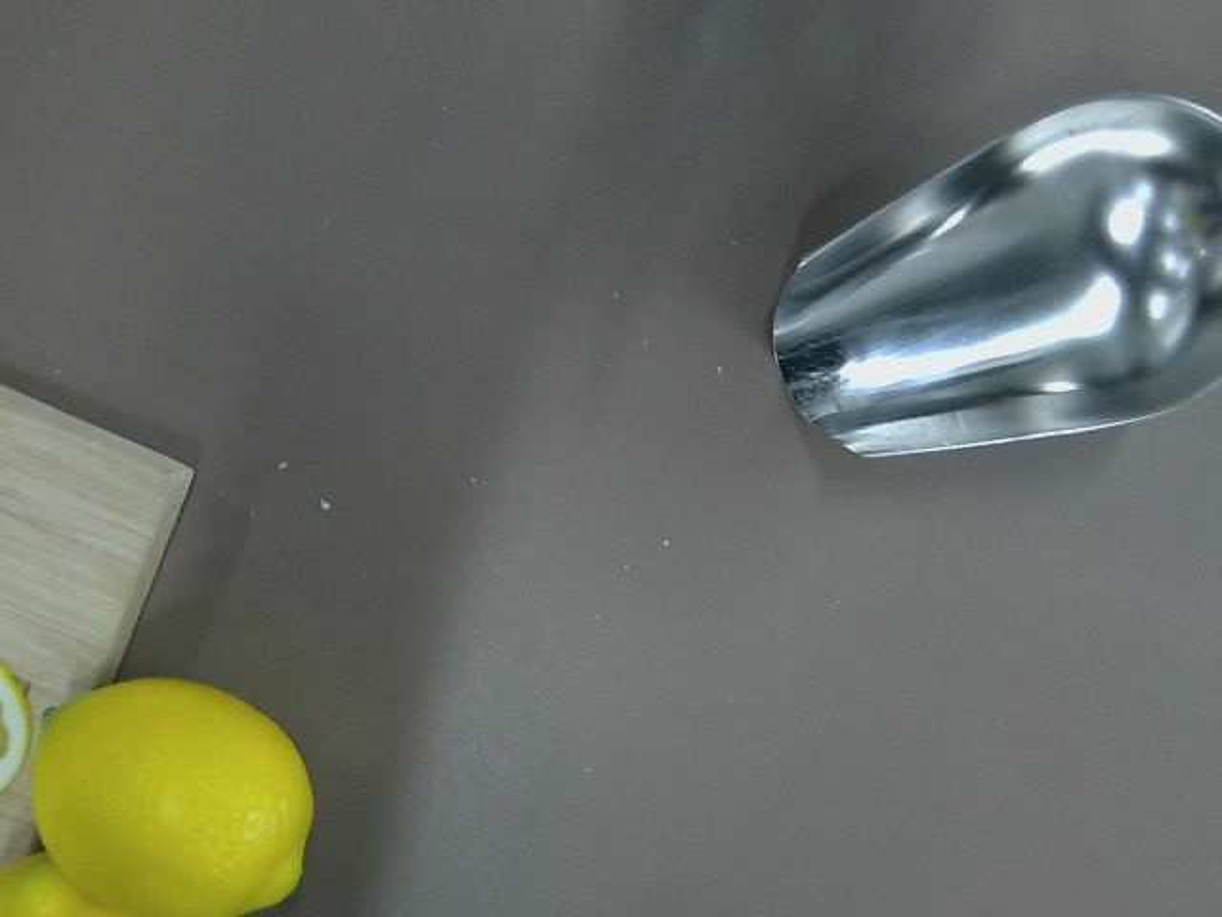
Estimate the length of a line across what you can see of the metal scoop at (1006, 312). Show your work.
True size ≈ 9.2 cm
Edge pixels: (985, 147), (1023, 440)
Apparent size = √((1023 − 985)² + (440 − 147)²) = 295 px
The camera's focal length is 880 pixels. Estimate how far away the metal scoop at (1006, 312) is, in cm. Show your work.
Depth = focal length × true size / apparent size = 880 × 9.2 / 295 = 27.4 cm
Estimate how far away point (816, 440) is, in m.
0.31
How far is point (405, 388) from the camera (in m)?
0.30
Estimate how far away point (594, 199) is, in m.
0.30
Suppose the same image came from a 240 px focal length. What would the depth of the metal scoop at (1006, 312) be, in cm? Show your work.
Depth = focal length × true size / apparent size = 240 × 9.2 / 295 = 7.5 cm
